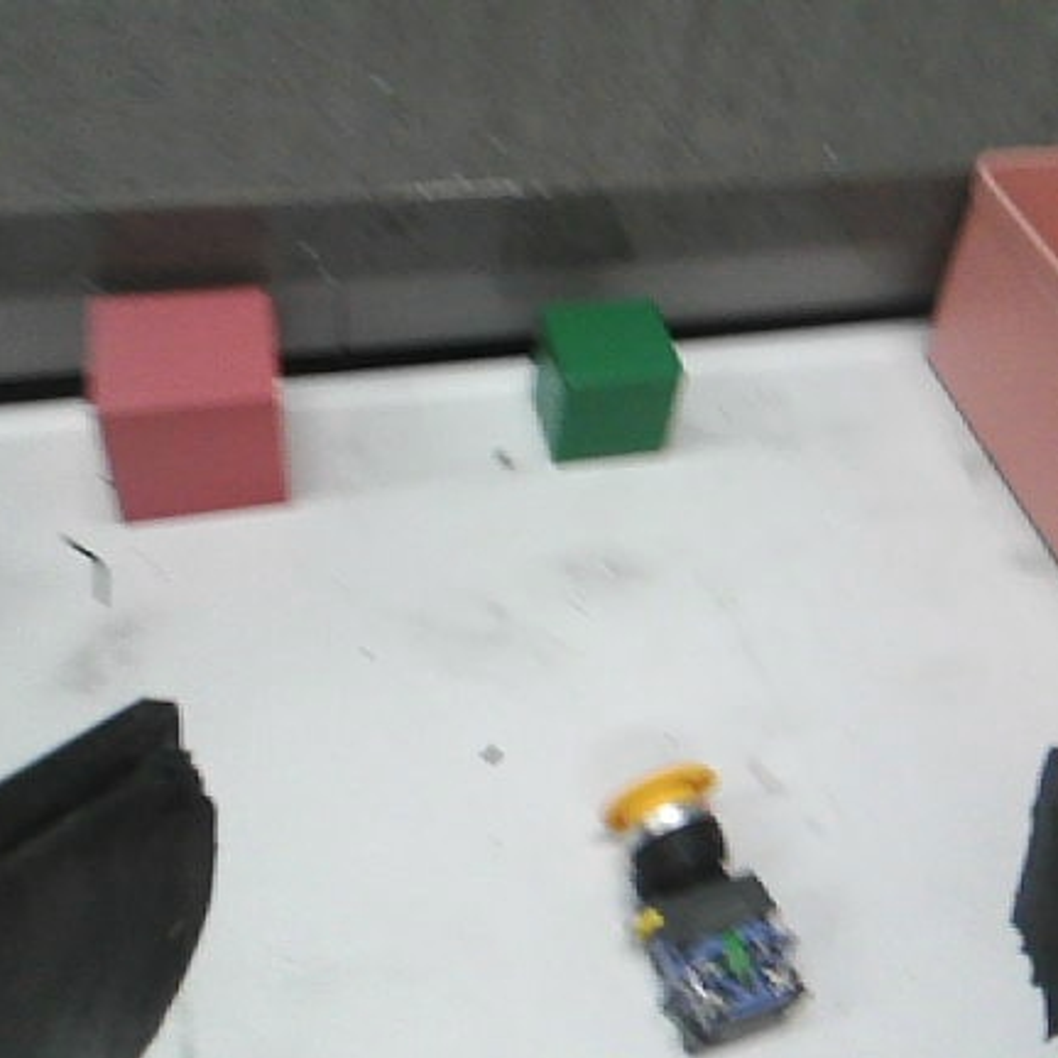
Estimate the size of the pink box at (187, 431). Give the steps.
Actual size ≈ 8.0 cm
Edge pixels: (177, 293), (194, 513)
Size in pixels = √((194 - 177)² + (513 - 293)²) = 221 px
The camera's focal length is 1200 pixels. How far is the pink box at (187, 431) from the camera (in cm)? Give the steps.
Distance = focal length · actual size / size in pixels = 1200 · 8.0 / 221 = 43.4 cm
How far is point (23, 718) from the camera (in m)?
0.39
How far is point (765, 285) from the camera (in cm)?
53.5
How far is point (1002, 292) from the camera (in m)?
0.50
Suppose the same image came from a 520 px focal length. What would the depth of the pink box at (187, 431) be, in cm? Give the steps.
Distance = focal length · actual size / size in pixels = 520 · 8.0 / 221 = 18.8 cm
